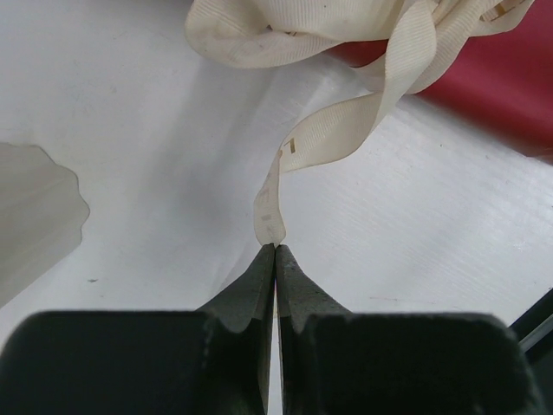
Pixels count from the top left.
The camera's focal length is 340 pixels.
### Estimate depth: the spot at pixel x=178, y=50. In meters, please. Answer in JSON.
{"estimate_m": 0.18}

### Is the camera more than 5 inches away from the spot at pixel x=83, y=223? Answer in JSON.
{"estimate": true}

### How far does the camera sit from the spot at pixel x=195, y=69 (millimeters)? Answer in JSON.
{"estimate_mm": 183}

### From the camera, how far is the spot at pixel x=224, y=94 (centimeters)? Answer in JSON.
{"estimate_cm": 19}

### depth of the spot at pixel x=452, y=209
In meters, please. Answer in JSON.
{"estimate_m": 0.21}

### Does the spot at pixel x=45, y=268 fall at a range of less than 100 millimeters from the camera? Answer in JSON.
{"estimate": false}

